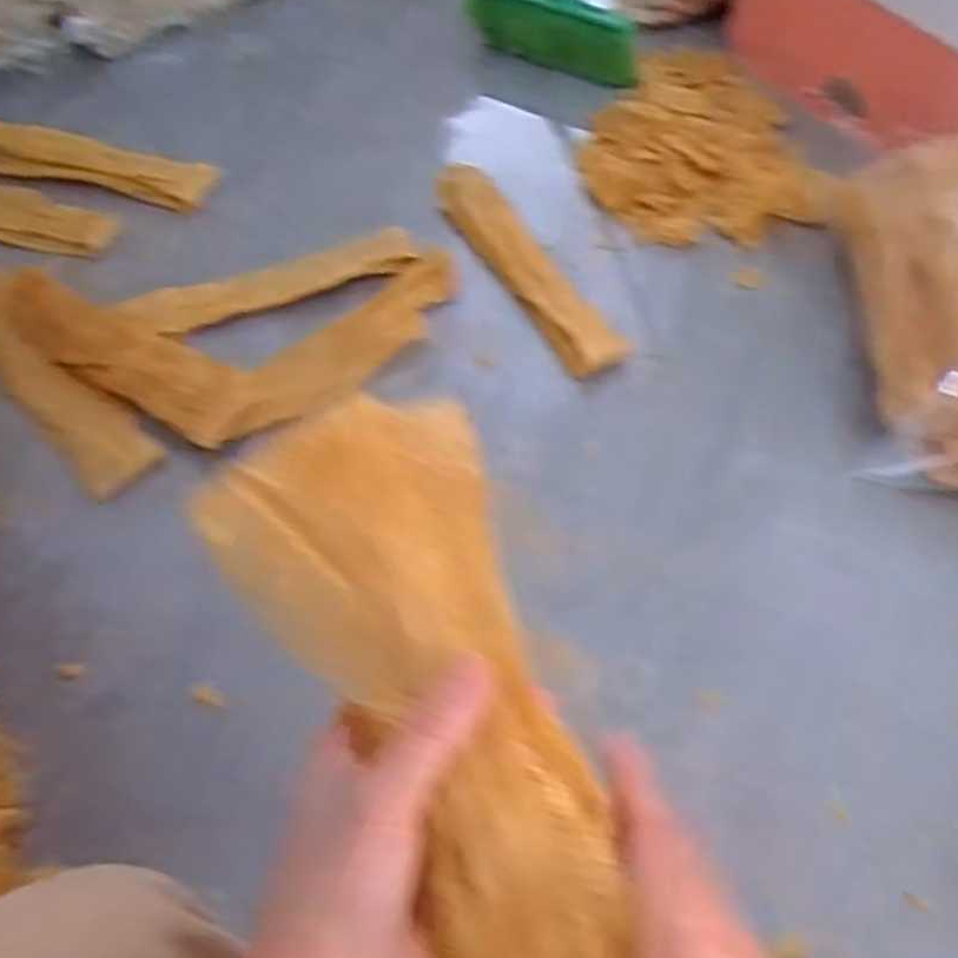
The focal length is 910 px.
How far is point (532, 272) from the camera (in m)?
1.042
